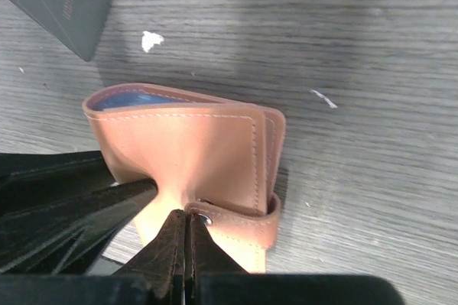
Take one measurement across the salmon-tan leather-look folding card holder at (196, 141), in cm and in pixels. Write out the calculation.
Actual size ≈ 7.3 cm
Edge pixels: (104, 158), (273, 192)
Apparent size = √((273 − 104)² + (192 − 158)²) = 172 px
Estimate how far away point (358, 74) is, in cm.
9.9
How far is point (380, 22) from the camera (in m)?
0.087
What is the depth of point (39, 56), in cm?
15.4
